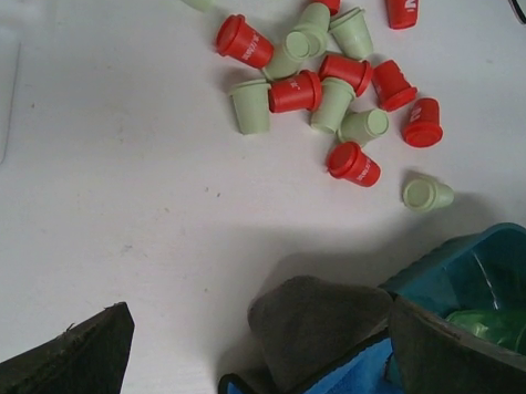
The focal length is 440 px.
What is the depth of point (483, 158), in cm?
48.3
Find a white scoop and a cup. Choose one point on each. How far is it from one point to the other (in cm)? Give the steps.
White scoop: at (9, 7), depth ≈ 29.5 cm
Cup: at (249, 95), depth ≈ 36.2 cm
Gap in the image plane ≈ 17.3 cm
Depth gap = 36.2 - 29.5 = 6.7 cm
Distance = √(gap in the image plane² + depth gap²) = √(17.3² + 6.7²) = 18.6 cm
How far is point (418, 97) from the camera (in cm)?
45.6
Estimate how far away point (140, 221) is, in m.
0.355
